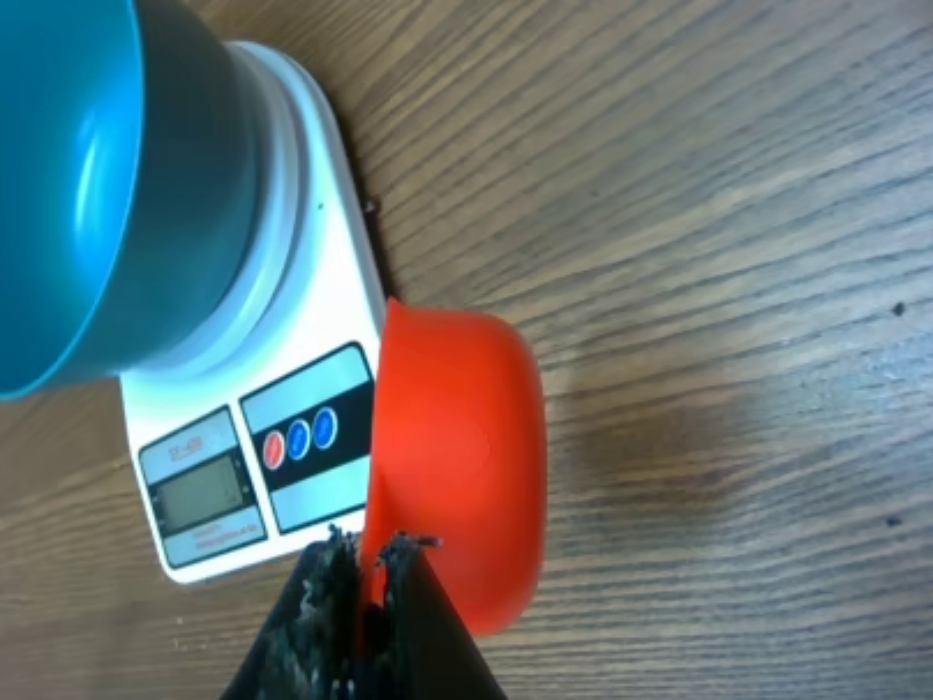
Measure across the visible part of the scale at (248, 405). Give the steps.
Real size ≈ 20.9 cm
Edges: (230, 570), (281, 55)
Size in the image = √((281 − 230)² + (570 − 55)²) = 518 px
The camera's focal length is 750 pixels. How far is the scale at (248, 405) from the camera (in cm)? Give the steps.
Distance = focal length × real size / size in the image = 750 × 20.9 / 518 = 30.3 cm
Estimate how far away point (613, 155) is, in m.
0.233
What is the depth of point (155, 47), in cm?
22.1
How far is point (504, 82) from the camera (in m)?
0.261
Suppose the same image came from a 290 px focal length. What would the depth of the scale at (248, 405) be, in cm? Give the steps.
Distance = focal length × real size / size in the image = 290 × 20.9 / 518 = 11.7 cm
